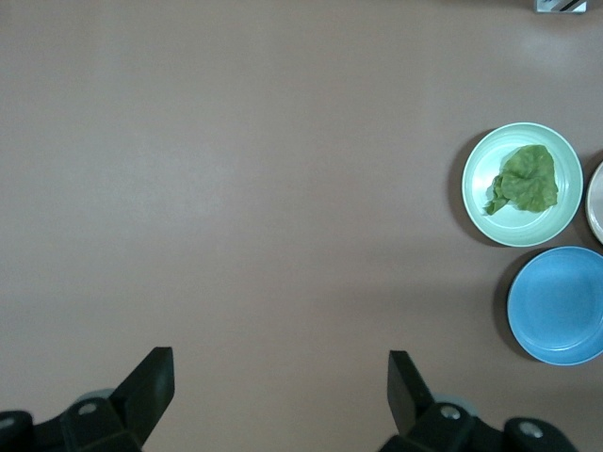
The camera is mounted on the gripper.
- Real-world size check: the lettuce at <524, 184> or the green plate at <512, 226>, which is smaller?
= lettuce
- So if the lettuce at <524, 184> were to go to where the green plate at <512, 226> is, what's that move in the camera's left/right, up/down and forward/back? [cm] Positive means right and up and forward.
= (-1.3, -6.8, +1.3)
